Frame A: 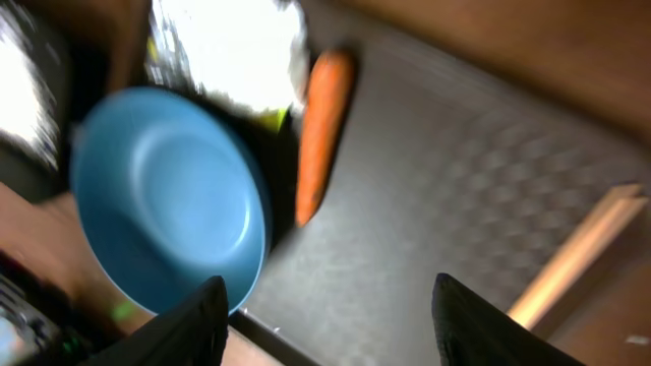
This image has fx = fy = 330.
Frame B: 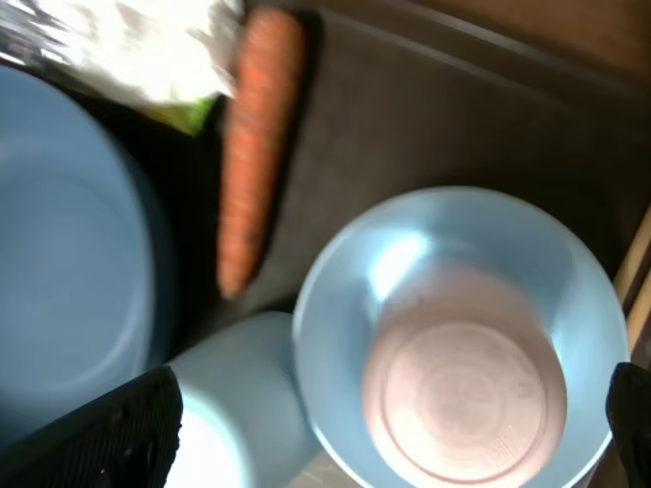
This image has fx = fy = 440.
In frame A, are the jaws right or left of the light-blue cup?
right
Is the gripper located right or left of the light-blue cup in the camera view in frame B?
left
